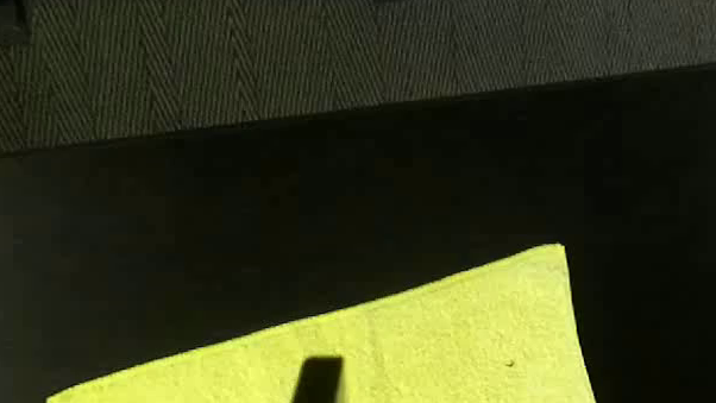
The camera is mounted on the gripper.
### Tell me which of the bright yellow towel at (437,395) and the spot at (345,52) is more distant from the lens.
The spot at (345,52), it's more distant.

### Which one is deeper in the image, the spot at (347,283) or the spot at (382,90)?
The spot at (382,90) is further.

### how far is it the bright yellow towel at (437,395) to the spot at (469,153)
Looks like 0.175 m.

